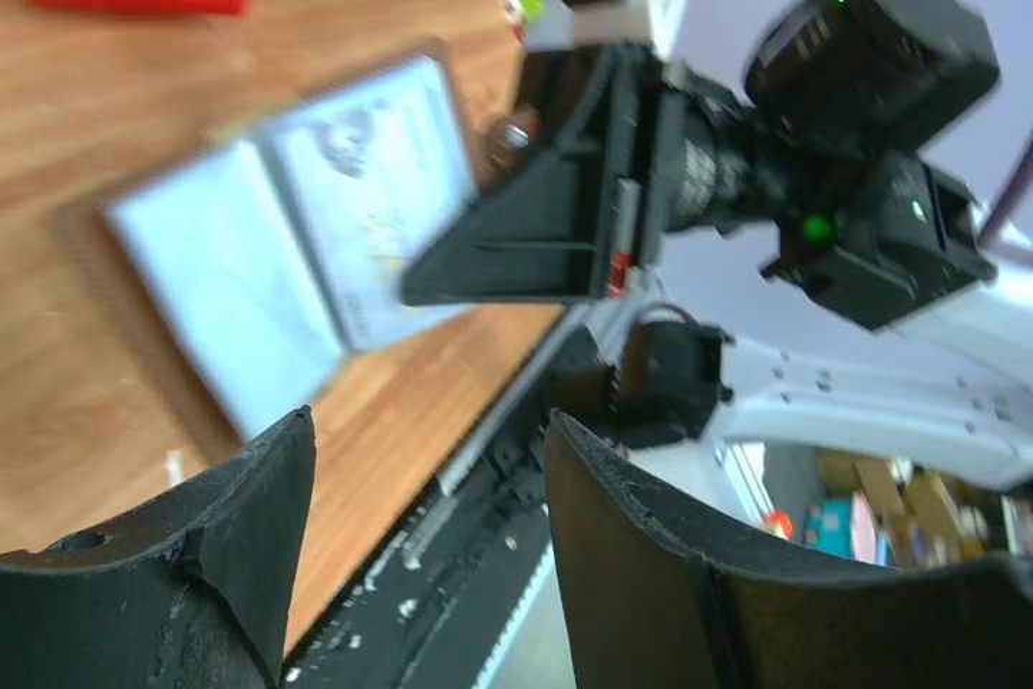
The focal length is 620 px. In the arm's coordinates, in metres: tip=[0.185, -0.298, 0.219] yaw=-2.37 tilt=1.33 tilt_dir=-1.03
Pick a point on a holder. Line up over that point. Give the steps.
Holder: at (290, 244)
Going straight down, the gripper lands at: (134, 495)
Offset right in the picture: about -0.005 m, ignoring height (the point only appears right of the landing spot because of the viewpoint)
Offset up in the picture: about 0.076 m
Picture right, in the arm's axes = (cos(yaw), sin(yaw)) = (cos(-2.37), sin(-2.37)) = (-0.717, -0.697)
Picture up, in the arm's axes = (-sin(yaw), cos(yaw)) = (0.697, -0.717)
Move = offset right * picture right + offset up * picture up = -0.005 * (-0.717, -0.697) + 0.076 * (0.697, -0.717) = (0.057, -0.051) m
Goal = tip + move = (0.185, -0.298) + (0.057, -0.051) = (0.242, -0.349) m
Length of the move = sqrt(0.057^2 + (-0.051)^2) = 0.076 m
Lined up to begin with (within 0.02 m)? 0.076 >= 0.02, so no
